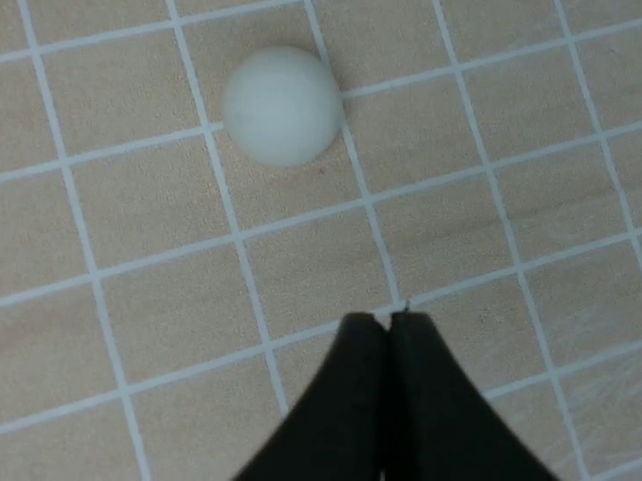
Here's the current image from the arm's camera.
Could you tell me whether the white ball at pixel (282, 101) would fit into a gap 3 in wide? yes
